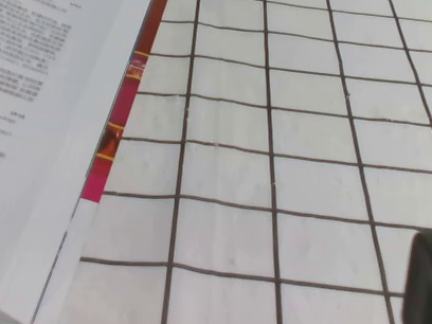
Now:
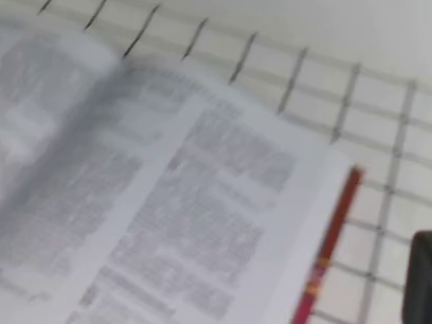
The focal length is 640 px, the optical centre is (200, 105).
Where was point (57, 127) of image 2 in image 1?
out of view
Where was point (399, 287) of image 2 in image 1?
[225, 62]
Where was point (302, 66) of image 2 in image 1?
out of view
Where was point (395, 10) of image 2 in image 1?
out of view
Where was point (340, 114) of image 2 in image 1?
out of view
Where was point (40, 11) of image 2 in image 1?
out of view
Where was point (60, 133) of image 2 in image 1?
out of view
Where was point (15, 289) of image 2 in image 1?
out of view
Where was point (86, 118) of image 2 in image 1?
out of view
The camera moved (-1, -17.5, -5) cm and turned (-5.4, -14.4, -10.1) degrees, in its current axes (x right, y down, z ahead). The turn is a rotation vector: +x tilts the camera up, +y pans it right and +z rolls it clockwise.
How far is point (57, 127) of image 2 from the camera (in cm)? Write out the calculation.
Match in image 1: out of view, so can't triangulate
Depth ~ 49.1 cm
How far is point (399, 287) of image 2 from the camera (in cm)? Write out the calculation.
Match in image 1: (225, 62)
Lens distortion: small
Without the rotation = (225, 62) rotated by (5.4, 14.4, 10.1) degrees = (405, 18)
Shift in y = 18 - 287 = -269 px
Pixels from centre = 18 - 105 = -87 px
Depth = (focal length * move down - pixels from centre * move ahead) / shift = (640 * (-17.5) - (-87) * (-5)) / (-269) = (-11200 - 435) / (-269) = -11635 / (-269) = 43.3 cm
